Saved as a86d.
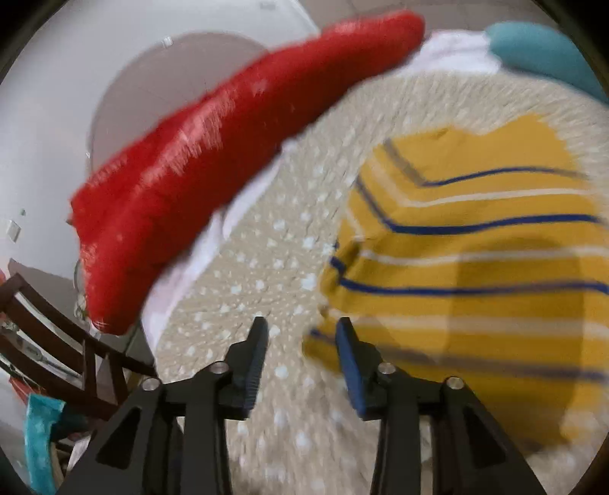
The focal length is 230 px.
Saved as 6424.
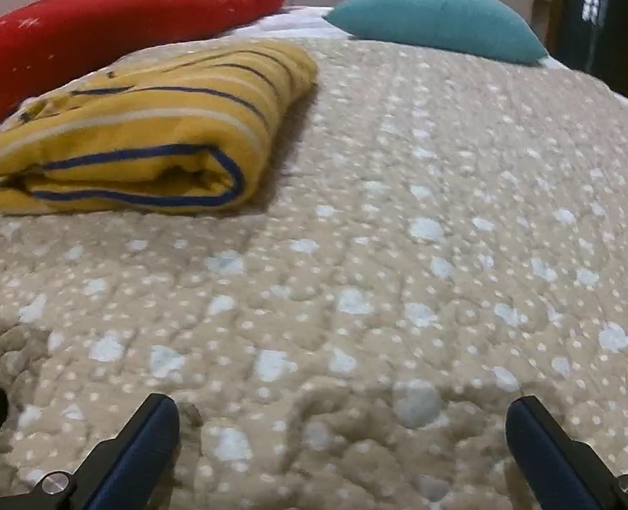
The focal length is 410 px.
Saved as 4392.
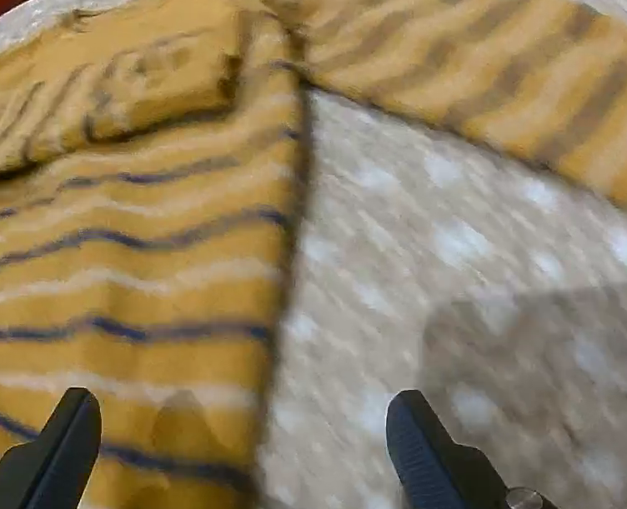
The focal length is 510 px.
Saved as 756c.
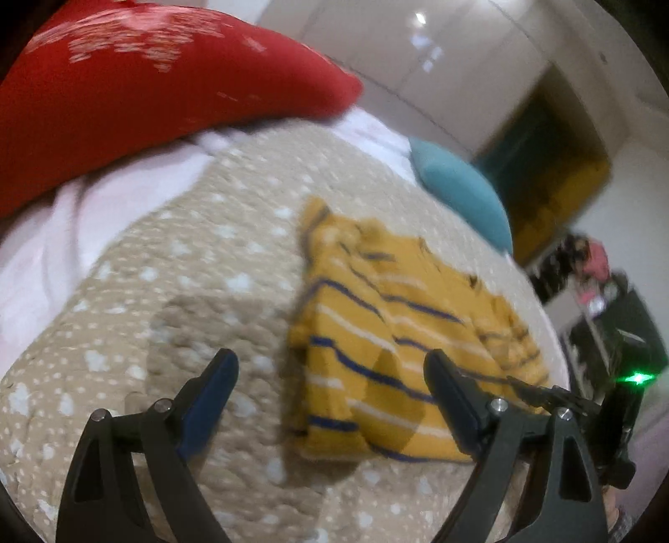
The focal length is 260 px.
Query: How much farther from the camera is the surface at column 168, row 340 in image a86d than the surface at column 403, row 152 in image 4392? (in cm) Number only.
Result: 8.9
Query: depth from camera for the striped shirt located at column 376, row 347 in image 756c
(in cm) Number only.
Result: 15.3
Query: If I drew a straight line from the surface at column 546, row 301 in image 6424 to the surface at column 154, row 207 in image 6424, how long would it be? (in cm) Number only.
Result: 20.1
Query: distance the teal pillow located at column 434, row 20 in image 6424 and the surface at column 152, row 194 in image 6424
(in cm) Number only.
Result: 67.2
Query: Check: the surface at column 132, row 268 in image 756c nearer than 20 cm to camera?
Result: yes
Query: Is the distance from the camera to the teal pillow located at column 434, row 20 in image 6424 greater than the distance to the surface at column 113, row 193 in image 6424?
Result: yes
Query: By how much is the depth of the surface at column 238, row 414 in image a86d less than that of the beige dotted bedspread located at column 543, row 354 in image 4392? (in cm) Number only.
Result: 7.5
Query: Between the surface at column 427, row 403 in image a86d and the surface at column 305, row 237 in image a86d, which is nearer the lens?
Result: surface at column 427, row 403 in image a86d
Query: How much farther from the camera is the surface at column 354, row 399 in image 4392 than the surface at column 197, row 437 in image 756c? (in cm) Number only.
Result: 8.5
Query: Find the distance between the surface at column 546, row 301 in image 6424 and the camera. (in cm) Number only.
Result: 15.2
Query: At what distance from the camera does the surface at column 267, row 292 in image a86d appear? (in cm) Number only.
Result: 25.5
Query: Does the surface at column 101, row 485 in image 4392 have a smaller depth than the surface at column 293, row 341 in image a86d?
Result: yes
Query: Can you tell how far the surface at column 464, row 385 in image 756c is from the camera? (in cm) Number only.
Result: 7.8
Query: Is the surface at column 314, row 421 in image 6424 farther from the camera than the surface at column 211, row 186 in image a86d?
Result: no
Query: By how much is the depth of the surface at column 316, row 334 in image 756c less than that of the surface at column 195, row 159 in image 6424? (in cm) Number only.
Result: 4.4
